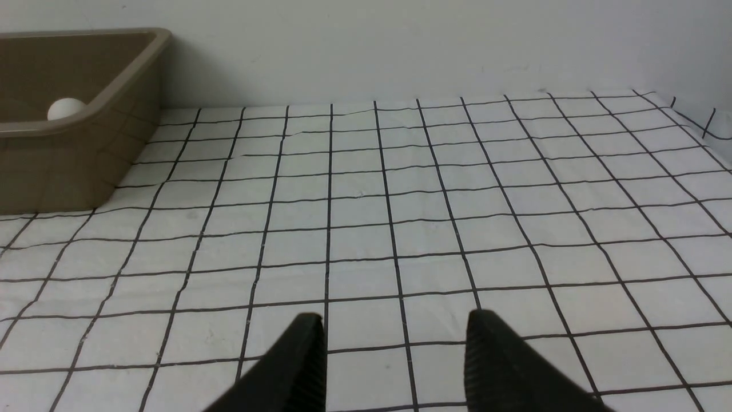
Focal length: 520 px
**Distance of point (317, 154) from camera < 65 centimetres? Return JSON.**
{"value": true}

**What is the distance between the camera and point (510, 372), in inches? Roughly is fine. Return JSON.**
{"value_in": 3}

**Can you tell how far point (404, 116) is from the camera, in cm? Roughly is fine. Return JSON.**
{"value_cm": 56}

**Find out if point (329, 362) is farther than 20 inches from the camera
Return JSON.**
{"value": false}

